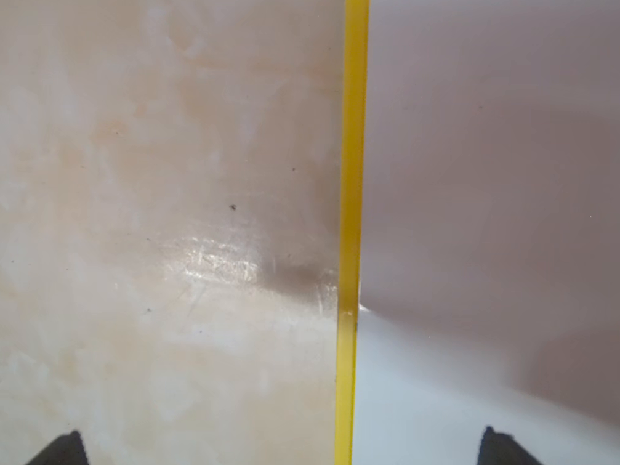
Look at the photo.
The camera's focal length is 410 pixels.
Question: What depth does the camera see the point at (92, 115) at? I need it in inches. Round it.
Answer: about 5 inches

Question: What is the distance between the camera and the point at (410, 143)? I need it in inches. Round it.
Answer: about 5 inches

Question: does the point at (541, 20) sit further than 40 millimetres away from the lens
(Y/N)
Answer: Y

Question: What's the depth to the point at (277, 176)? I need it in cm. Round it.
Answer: about 13 centimetres

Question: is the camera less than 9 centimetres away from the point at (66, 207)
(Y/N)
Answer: N

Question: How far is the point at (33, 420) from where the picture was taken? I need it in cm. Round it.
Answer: about 18 centimetres

